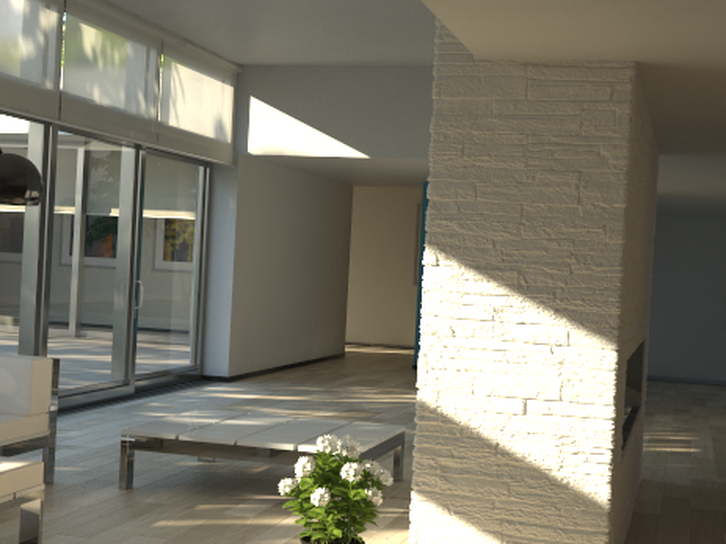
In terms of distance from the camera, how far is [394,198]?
20.4m

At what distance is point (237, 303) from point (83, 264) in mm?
3189

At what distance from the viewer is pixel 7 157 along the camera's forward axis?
523cm

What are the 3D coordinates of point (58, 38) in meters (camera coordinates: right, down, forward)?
(-2.10, -1.62, 9.48)

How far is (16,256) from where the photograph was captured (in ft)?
30.1

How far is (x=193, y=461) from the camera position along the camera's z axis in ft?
26.5

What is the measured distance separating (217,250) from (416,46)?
117 inches

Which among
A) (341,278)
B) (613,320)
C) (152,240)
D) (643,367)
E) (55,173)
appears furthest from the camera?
(341,278)

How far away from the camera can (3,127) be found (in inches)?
351

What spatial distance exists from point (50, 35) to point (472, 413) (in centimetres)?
545

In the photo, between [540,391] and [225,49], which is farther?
[225,49]

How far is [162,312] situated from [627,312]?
7.49 metres

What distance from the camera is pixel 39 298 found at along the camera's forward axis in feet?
31.2

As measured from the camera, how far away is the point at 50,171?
31.2 feet

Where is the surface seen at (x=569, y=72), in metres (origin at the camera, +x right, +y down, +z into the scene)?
(0.72, -0.70, 4.94)

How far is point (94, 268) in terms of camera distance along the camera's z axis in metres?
10.7

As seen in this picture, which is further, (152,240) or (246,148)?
(246,148)

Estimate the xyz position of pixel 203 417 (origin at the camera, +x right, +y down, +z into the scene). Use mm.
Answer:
(-890, 812, 7687)

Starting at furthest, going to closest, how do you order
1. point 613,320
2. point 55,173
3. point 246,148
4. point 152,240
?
point 246,148 → point 152,240 → point 55,173 → point 613,320

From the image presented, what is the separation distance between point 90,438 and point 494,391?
4.45m

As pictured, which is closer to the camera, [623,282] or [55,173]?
[623,282]

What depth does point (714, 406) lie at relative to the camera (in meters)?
13.8

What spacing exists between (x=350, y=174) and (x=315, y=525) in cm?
1079
